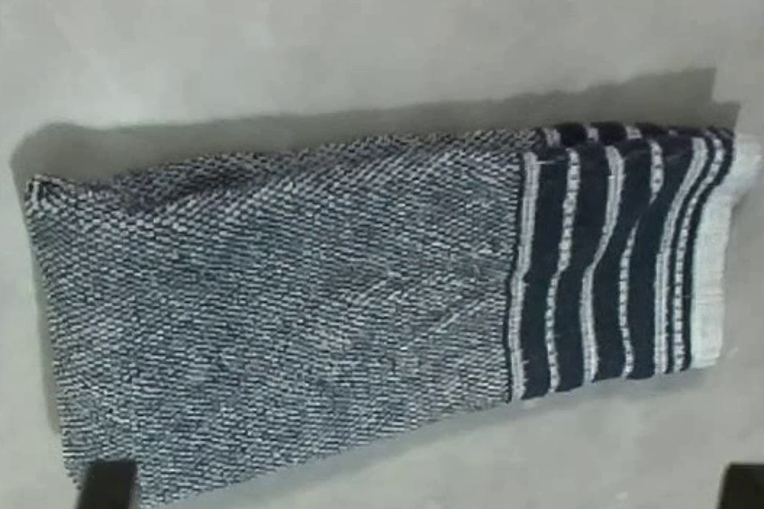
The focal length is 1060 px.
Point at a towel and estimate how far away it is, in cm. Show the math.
Position in the image: (321, 296)
Endpoints: (50, 345), (722, 264)
Span in the image = sqrt((722 - 50)^2 + (345 - 264)^2) = 677 px
True span ≈ 32.5 cm
Depth = focal length * true span / span in the image = 1060 * 32.5 / 677 = 50.9 cm
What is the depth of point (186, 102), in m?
0.455
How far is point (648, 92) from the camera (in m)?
0.505
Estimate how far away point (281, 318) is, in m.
0.475
